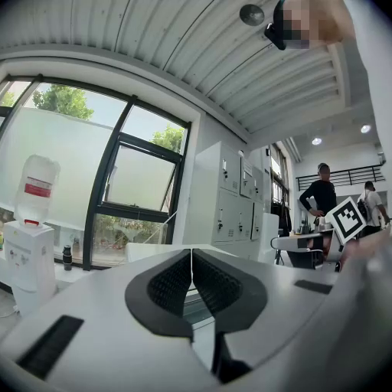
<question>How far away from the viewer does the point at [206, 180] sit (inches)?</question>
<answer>42.2</answer>
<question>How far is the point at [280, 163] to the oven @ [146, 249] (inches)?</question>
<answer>240.6</answer>
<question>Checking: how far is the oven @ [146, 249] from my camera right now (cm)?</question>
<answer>38.6</answer>
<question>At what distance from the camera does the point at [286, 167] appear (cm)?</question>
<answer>536.6</answer>
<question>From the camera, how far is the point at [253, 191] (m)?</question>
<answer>1.288</answer>
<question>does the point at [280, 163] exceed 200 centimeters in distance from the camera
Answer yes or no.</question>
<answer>yes</answer>
